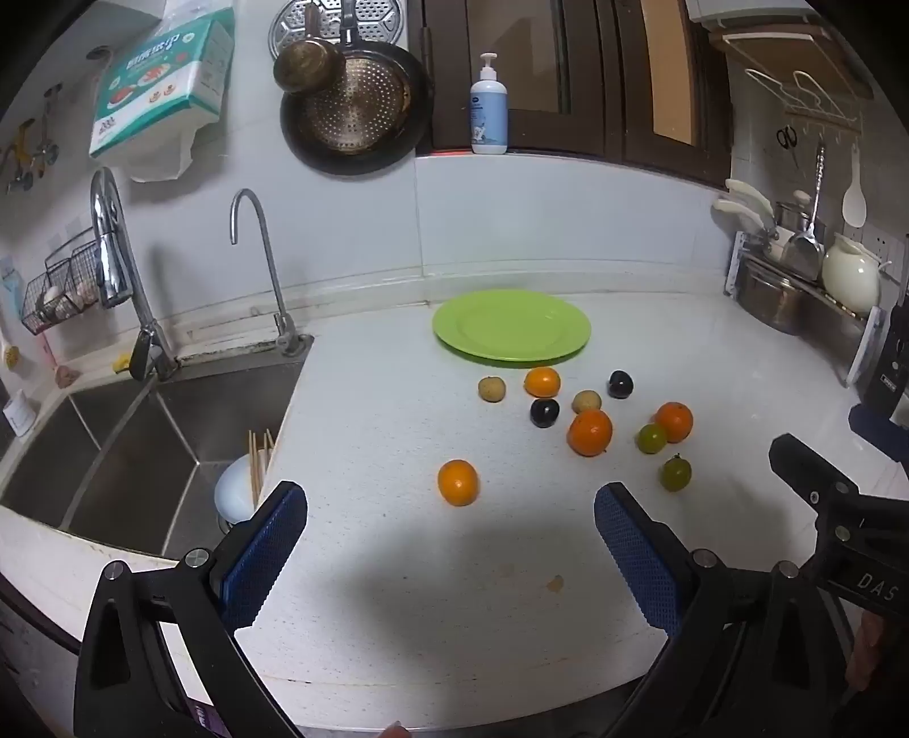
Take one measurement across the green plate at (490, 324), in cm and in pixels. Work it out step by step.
True size ≈ 21.4 cm
Edge pixels: (433, 325), (589, 325)
Size in the image = 589 − 433 = 156 px
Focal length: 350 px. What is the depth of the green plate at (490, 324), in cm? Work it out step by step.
Depth = focal length × true size ÷ size in the image = 350 × 21.4 ÷ 156 = 48.0 cm
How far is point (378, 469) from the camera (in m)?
0.287
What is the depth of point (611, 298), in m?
0.577
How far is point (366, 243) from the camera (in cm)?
51.4
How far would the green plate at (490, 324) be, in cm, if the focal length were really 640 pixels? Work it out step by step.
Depth = focal length × true size ÷ size in the image = 640 × 21.4 ÷ 156 = 87.8 cm
